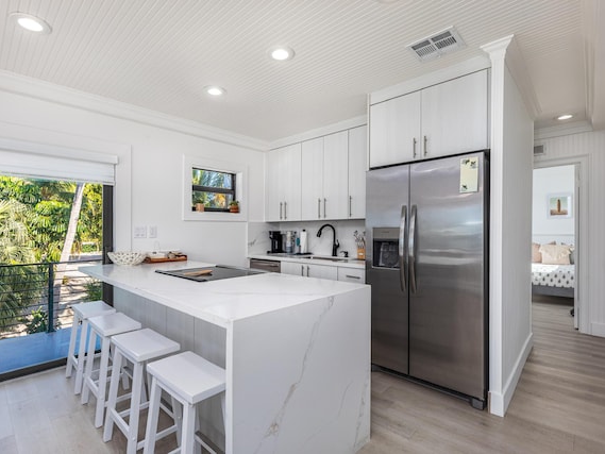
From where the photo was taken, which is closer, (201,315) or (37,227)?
(201,315)

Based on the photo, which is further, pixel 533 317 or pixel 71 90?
pixel 533 317

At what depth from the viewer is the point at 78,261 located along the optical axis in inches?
130

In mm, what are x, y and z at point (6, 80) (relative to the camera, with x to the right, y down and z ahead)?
(-2263, -1122, 2365)

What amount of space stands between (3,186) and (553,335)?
20.6ft

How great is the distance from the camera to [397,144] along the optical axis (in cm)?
272

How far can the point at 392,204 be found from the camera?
2639 mm

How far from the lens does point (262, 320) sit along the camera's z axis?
4.07ft

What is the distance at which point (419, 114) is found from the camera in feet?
8.52

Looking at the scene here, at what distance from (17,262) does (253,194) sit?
106 inches

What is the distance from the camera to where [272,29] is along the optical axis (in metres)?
1.93

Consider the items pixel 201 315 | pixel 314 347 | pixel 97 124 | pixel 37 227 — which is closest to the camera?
pixel 201 315

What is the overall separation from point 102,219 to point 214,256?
1.26 meters

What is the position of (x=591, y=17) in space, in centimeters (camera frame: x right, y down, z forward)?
(153, -111, 180)

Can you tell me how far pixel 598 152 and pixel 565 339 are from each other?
2.10m

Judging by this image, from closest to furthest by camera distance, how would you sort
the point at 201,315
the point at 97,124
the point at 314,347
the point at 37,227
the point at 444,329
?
the point at 201,315
the point at 314,347
the point at 444,329
the point at 97,124
the point at 37,227

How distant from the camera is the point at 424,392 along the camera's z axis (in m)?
2.47

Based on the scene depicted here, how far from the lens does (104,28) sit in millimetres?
1867

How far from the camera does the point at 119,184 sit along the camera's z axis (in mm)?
3022

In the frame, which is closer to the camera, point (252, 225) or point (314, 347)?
point (314, 347)

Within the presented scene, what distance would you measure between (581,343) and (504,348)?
2.06 meters

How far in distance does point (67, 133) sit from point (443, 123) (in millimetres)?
3093

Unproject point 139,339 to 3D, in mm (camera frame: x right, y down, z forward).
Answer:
(-894, 618, 1731)
